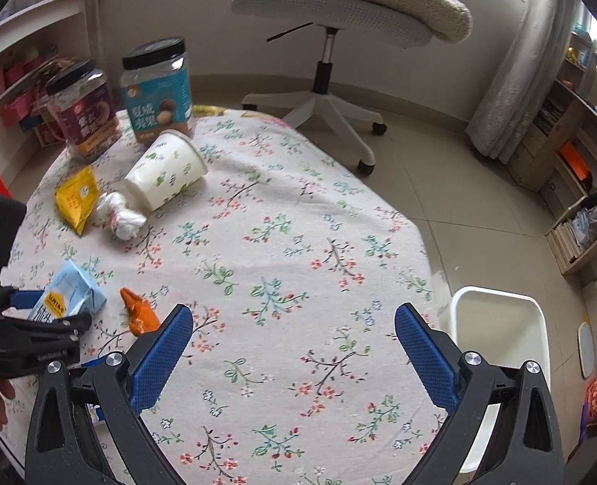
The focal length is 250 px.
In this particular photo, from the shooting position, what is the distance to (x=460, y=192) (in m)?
0.816

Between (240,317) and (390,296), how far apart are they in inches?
5.78

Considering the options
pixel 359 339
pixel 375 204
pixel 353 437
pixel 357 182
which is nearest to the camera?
pixel 353 437

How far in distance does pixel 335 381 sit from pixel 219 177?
260 millimetres

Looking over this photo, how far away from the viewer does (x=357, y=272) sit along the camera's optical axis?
245mm

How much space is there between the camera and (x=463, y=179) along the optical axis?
2.878 ft

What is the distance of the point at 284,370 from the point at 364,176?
0.691 m

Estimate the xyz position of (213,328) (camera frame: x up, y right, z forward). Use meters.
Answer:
(-0.075, -0.073, 0.198)

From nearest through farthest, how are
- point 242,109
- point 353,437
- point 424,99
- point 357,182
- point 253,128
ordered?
point 353,437, point 253,128, point 357,182, point 242,109, point 424,99

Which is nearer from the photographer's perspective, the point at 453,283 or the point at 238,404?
the point at 238,404

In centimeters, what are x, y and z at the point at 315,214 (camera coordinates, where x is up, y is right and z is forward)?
(3.2, 1.9, 28.4)

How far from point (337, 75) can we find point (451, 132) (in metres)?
0.735

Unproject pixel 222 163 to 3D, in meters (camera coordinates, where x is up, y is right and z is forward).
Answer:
(0.103, -0.098, 0.302)

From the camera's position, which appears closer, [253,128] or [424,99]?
[253,128]

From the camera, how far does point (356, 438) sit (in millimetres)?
156

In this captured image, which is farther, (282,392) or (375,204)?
(375,204)

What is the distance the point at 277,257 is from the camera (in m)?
0.246

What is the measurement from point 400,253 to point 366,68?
113.1 centimetres

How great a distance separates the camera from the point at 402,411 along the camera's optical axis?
0.169 meters

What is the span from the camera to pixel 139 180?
0.711 ft

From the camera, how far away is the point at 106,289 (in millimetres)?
197

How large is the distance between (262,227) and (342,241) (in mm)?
88

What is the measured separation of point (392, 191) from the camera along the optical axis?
0.738 m
